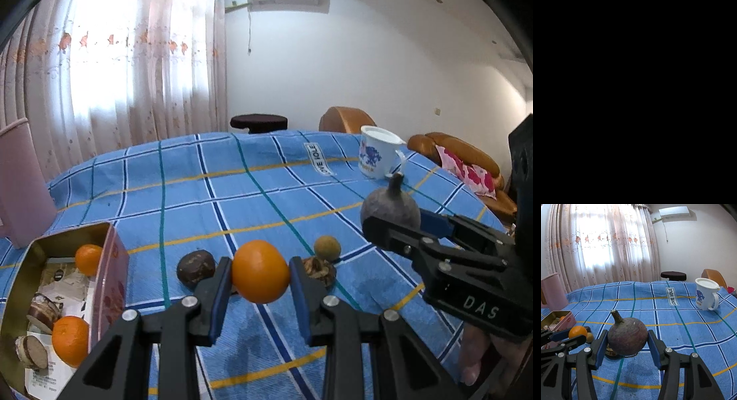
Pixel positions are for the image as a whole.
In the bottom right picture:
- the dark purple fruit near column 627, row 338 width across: 4.7 centimeters
